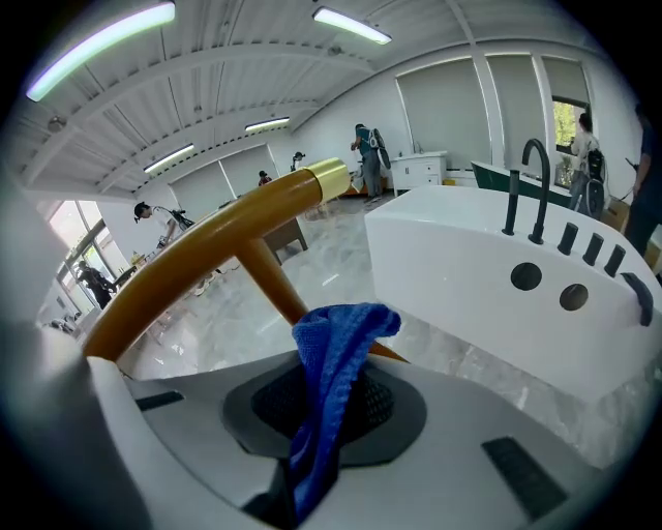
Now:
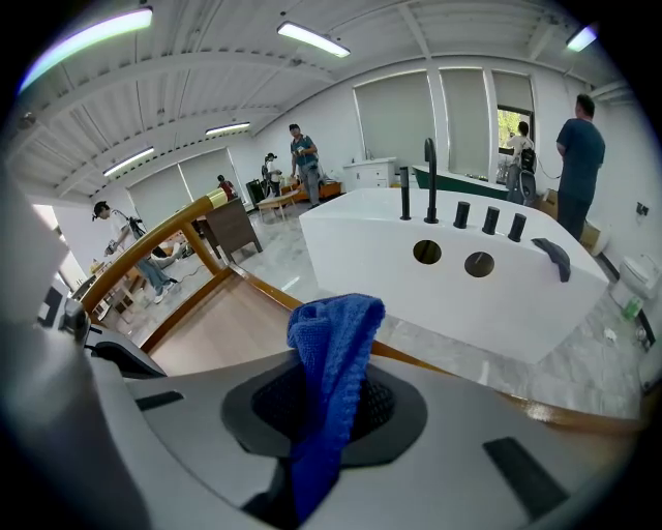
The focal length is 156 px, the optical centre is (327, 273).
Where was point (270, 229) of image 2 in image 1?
[313, 225]
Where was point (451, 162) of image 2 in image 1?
[507, 157]
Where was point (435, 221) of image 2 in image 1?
[541, 241]
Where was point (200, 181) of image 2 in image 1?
[241, 177]
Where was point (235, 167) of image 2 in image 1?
[276, 162]
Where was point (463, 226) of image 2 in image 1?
[568, 252]
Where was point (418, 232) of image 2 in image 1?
[519, 251]
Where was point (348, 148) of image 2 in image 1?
[394, 141]
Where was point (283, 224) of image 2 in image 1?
[328, 220]
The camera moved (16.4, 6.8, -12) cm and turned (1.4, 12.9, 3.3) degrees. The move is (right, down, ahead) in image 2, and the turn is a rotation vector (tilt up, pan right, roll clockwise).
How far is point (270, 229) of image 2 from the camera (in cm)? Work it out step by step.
In image 1: (313, 225)
Lens distortion: small
Corrected for the turn = (313, 225) rotated by (-1.4, -12.9, -3.3) degrees = (274, 229)
Parallax in x = 274 - 270 = 4 px, too small to triangulate
Depth by eye ≈ 274.3 cm
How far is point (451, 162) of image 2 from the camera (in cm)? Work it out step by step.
In image 1: (507, 157)
Lens distortion: too large to triangulate
Depth by eye ≈ 215.0 cm
